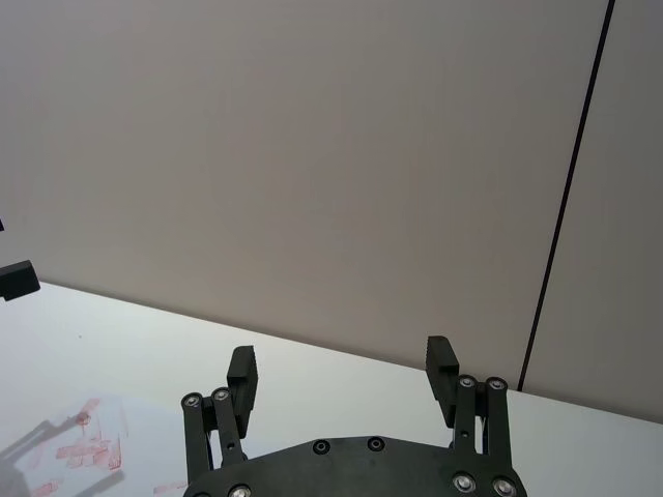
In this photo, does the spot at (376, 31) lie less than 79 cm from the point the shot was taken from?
Yes

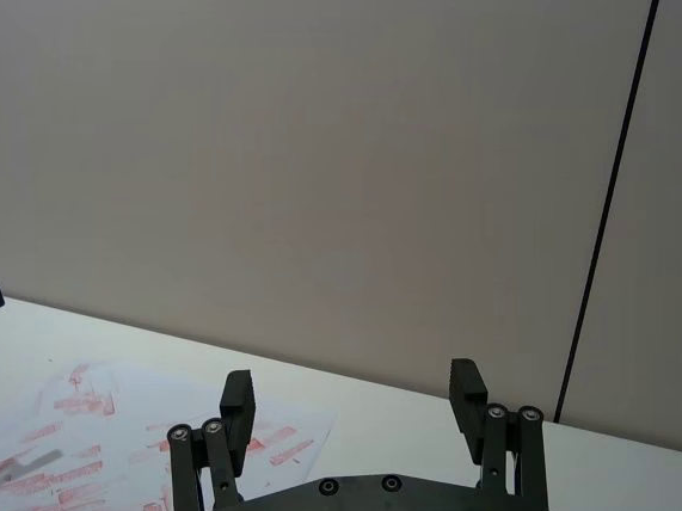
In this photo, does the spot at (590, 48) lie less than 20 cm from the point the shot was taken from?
No

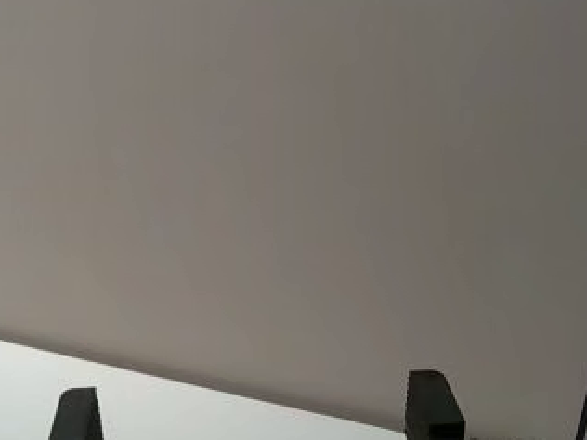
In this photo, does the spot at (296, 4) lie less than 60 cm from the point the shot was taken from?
Yes

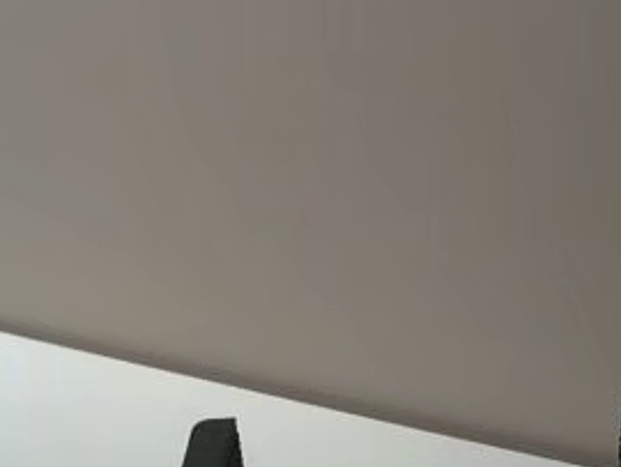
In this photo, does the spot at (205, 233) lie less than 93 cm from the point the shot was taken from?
Yes

